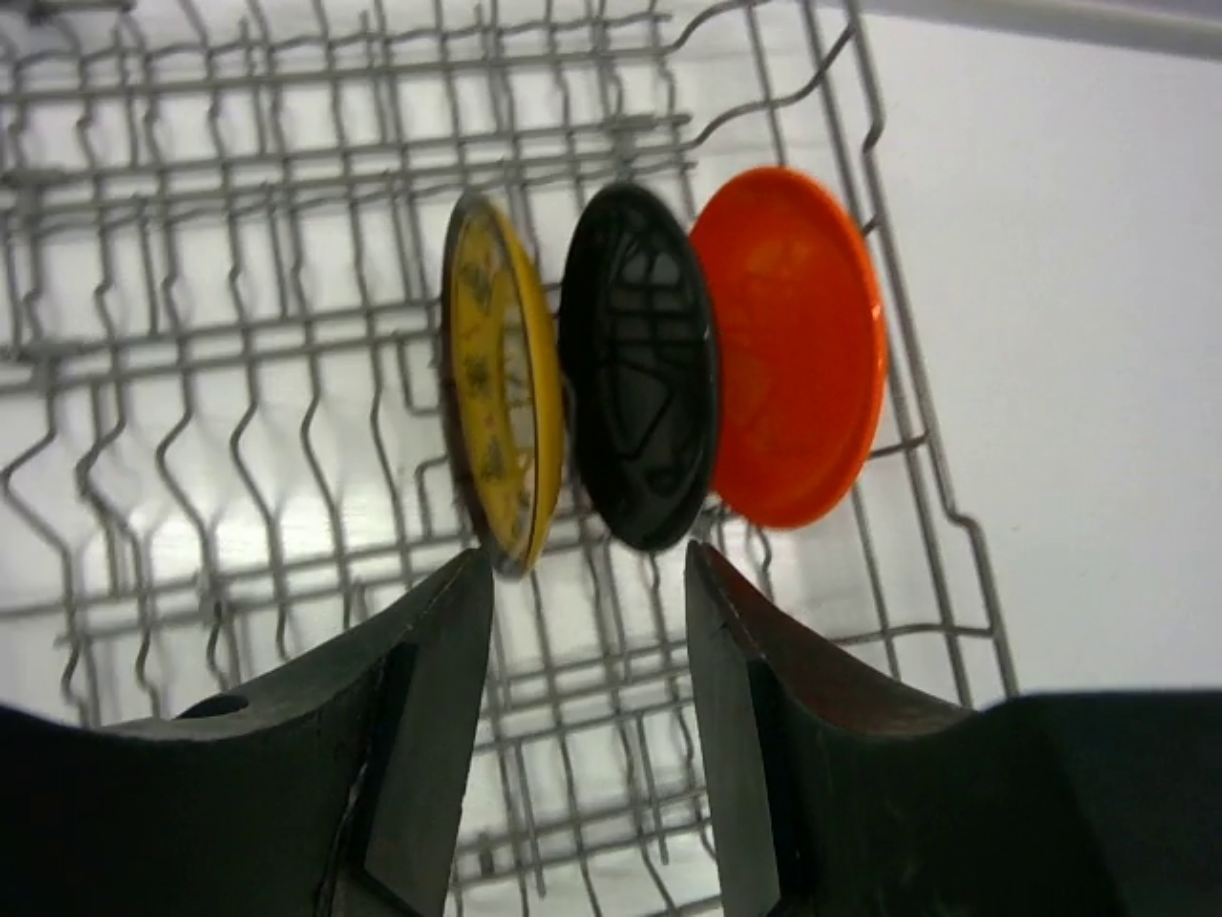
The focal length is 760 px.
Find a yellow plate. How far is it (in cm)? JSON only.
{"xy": [482, 377], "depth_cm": 33.7}
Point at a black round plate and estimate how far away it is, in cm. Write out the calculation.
Pixel: (638, 339)
Opposite edges: (613, 186), (668, 545)
Size in pixels = sqrt((668 - 613)**2 + (545 - 186)**2) = 363 px
Real size ~ 14.2 cm
Depth = focal length * real size / size in pixels = 760 * 14.2 / 363 = 29.7 cm
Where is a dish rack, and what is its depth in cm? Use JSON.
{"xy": [235, 176], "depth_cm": 36.5}
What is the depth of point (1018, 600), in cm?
40.5
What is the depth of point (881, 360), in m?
0.26
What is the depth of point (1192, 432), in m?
0.44
